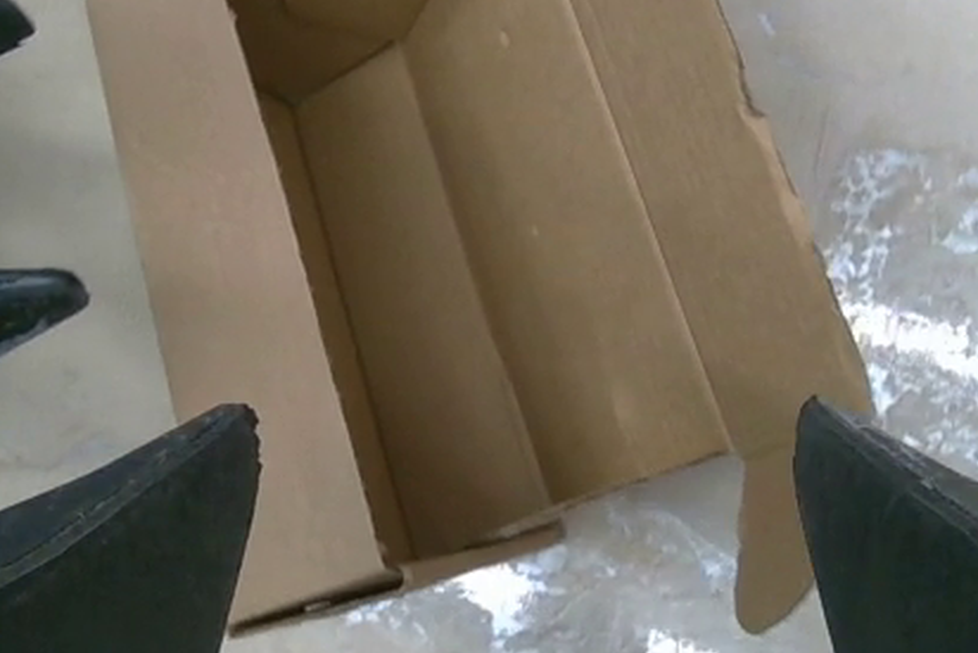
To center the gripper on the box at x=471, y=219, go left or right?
From what I can see, left.
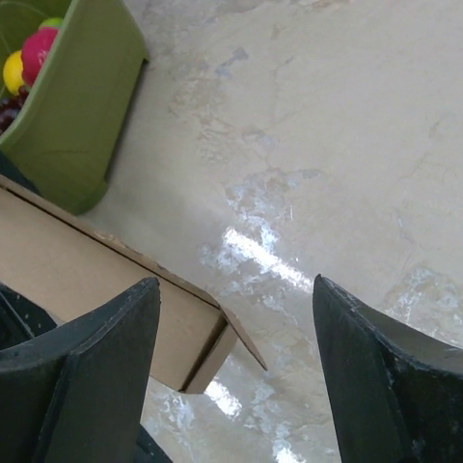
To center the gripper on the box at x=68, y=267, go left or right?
From what I can see, left.
